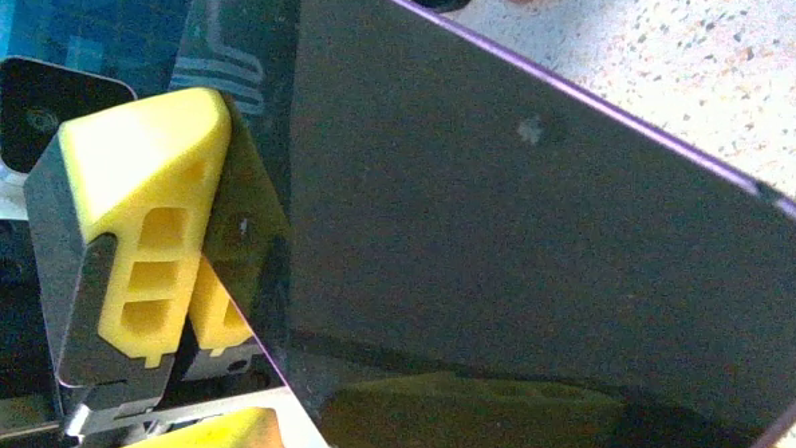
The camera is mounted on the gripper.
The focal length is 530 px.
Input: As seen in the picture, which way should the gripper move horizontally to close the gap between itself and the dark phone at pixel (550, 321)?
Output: Right
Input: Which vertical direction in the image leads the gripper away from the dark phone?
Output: Down
